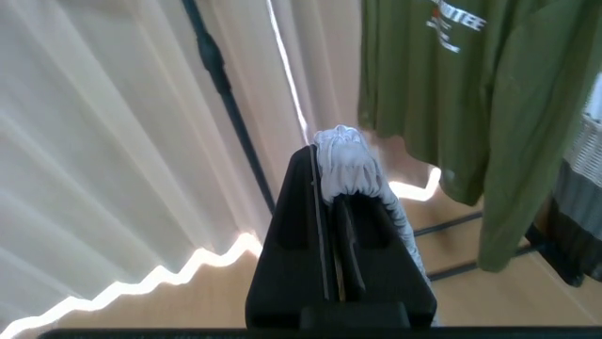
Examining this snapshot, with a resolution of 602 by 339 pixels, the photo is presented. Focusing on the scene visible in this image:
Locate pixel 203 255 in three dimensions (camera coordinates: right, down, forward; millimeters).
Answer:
(-359, 321, 1150)

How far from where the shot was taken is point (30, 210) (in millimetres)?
838

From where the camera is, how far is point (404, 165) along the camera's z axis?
40.54 inches

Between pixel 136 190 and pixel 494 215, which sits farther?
pixel 136 190

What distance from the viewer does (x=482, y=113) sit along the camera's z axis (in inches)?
20.03

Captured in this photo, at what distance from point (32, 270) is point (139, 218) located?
0.40 meters

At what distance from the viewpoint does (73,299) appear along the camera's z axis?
113.1 centimetres

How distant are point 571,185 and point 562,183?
0.92 inches

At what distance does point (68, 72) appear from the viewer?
0.65 meters

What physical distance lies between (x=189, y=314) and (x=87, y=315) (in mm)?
412

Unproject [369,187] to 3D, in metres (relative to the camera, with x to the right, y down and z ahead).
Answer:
(0.020, 0.005, 0.090)

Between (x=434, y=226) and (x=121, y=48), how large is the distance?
102.6 cm

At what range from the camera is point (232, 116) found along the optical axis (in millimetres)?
528

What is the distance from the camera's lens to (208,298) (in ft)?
3.44

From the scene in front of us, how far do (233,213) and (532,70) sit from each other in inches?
35.67

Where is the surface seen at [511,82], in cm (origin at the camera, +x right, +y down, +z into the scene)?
(27.9, -11.6, 40.2)

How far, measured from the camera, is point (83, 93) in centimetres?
68.8

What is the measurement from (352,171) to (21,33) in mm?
801

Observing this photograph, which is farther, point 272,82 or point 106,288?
point 106,288

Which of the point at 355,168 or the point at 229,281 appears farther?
the point at 229,281

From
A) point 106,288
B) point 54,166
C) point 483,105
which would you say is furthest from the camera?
point 106,288

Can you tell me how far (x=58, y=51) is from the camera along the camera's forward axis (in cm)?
61.6

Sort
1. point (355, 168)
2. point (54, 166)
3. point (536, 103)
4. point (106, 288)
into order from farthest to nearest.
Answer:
point (106, 288)
point (54, 166)
point (536, 103)
point (355, 168)
